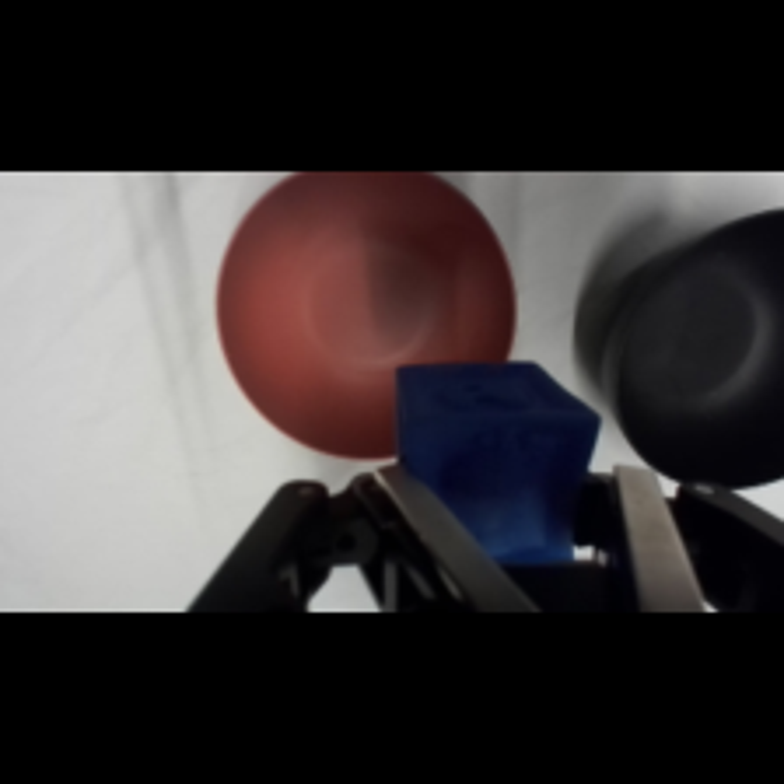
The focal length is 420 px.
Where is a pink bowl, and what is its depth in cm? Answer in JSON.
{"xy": [334, 285], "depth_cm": 29.2}
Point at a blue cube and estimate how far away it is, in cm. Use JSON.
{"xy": [509, 449], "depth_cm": 11.7}
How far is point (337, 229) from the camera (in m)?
0.28
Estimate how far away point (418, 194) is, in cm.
24.5
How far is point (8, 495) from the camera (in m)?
0.34
